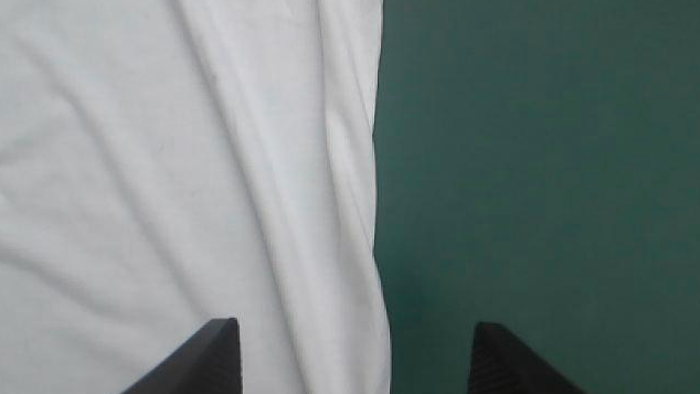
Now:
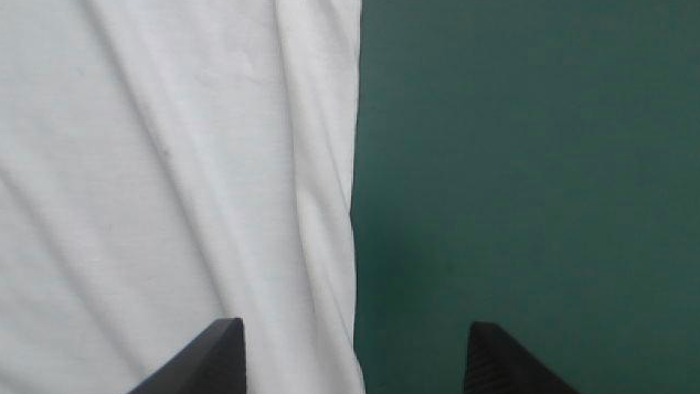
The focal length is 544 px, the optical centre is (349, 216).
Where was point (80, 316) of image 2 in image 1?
[130, 225]
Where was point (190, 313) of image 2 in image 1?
[228, 225]
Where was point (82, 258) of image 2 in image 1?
[135, 174]
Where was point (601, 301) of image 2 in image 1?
[608, 221]
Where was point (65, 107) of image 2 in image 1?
[130, 45]
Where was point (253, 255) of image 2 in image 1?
[286, 173]
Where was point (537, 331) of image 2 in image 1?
[547, 248]
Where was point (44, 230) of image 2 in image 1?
[104, 149]
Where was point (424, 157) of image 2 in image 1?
[442, 89]
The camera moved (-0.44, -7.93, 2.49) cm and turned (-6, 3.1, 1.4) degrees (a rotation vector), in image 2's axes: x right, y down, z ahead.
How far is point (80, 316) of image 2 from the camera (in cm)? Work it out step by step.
Match in image 1: (130, 225)
Lens distortion: small
With the camera's turn undone = (130, 225) rotated by (6, -3.1, -1.4) degrees = (94, 173)
Shift in y = 173 - 316 = -143 px
Pixels from centre = 173 - 216 = -43 px
Depth = (focal length * move down - pixels from centre * move ahead) / shift = (544 * (-7.93) - (-43) * 2.49) / (-143) = (-4313.92 - (-107.07)) / (-143) = -4206.85 / (-143) = 29.4 cm
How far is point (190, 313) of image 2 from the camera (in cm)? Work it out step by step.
Match in image 1: (228, 225)
Lens distortion: small
With the camera's turn undone = (228, 225) rotated by (6, -3.1, -1.4) degrees = (196, 171)
Shift in y = 171 - 313 = -142 px
Pixels from centre = 171 - 216 = -45 px
Depth = (focal length * move down - pixels from centre * move ahead) / shift = (544 * (-7.93) - (-45) * 2.49) / (-142) = (-4313.92 - (-112.05)) / (-142) = -4201.87 / (-142) = 29.6 cm
